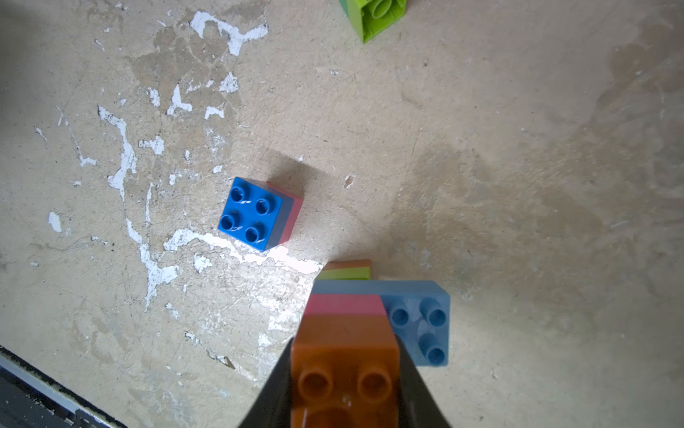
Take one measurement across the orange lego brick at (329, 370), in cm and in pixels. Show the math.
True size ≈ 3.1 cm
Edge pixels: (290, 370), (398, 370)
Size in pixels = 398 - 290 = 108 px
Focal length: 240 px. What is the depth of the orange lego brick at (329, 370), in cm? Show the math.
Depth = focal length × true size / size in pixels = 240 × 3.1 / 108 = 6.9 cm
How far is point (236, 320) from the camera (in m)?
0.185
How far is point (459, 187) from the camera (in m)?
0.157
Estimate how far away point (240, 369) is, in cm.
18.6
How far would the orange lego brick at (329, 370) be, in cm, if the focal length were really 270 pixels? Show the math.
Depth = focal length × true size / size in pixels = 270 × 3.1 / 108 = 7.8 cm
